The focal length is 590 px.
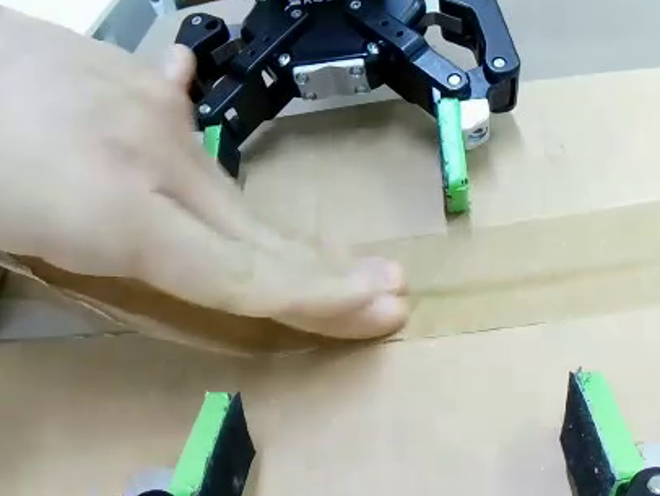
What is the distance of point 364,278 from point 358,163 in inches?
3.12

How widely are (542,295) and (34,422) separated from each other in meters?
0.17

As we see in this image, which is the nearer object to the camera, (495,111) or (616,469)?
(616,469)

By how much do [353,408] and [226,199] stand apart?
0.225 feet

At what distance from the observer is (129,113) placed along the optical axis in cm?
14.8

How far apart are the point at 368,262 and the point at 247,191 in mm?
82

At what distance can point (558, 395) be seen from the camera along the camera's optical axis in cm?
14.4

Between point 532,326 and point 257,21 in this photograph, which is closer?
point 532,326

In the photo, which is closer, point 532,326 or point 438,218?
point 532,326

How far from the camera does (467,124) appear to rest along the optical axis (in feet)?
0.69

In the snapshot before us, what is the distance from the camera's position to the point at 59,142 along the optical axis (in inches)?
5.21

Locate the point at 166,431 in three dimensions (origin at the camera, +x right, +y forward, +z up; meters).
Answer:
(-0.047, 0.161, -0.053)

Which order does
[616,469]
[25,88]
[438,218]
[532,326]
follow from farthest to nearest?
[438,218], [532,326], [25,88], [616,469]

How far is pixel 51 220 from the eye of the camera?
13.0cm

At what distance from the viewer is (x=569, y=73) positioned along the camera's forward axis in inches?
17.18

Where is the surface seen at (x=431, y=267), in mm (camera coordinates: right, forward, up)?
(34, 195, -7)

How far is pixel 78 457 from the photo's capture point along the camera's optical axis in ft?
0.52

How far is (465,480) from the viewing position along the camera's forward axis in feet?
0.44

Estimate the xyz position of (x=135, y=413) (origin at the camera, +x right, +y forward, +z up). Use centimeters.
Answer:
(-5.9, 16.8, -5.0)

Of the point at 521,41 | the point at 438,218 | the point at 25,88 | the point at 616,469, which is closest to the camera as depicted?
the point at 616,469

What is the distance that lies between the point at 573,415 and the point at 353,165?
0.15m

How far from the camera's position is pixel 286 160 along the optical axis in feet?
0.83

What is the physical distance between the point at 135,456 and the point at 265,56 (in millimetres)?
161
